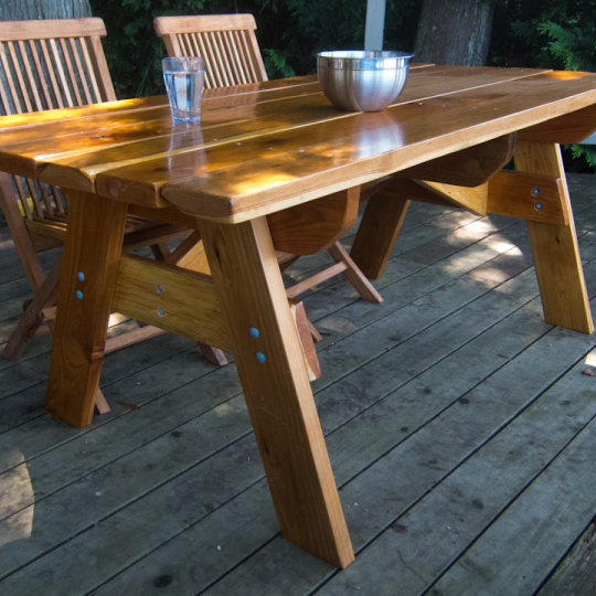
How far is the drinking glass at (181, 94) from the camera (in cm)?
175.9
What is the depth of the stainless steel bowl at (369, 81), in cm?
185.2
